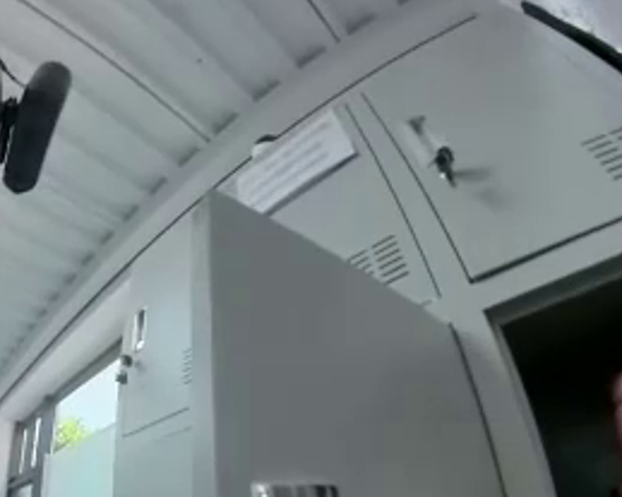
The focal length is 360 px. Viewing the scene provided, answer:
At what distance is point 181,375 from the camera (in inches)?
19.91

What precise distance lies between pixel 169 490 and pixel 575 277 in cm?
53.8

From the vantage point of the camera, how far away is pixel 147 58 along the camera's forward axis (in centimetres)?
147.0

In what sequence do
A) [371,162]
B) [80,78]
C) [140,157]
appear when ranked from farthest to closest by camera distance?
1. [140,157]
2. [80,78]
3. [371,162]

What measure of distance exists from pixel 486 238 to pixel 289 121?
1375 millimetres

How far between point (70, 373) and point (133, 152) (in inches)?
72.98

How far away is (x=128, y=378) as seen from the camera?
58.9cm

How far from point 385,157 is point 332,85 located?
1161 millimetres

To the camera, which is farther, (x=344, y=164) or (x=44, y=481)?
(x=44, y=481)

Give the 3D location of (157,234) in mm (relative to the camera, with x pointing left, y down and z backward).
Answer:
(791, -107, -1848)

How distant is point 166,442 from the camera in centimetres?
44.4

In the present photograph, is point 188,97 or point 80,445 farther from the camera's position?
point 80,445

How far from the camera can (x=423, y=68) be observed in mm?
578

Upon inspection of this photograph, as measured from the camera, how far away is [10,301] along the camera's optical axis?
2.09 m

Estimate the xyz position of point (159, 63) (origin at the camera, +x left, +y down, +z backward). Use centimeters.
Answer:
(59.7, -81.8, -149.9)

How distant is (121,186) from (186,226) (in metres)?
1.34

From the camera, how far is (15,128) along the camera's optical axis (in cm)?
20.9

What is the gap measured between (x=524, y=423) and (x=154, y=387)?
525 mm

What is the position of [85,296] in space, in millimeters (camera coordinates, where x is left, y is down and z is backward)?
(1386, 218, -1998)

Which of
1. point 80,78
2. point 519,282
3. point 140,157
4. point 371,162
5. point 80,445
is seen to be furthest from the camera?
point 80,445

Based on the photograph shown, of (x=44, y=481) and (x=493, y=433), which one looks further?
(x=44, y=481)

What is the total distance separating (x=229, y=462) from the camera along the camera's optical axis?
0.10 metres

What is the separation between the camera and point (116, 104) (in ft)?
5.11
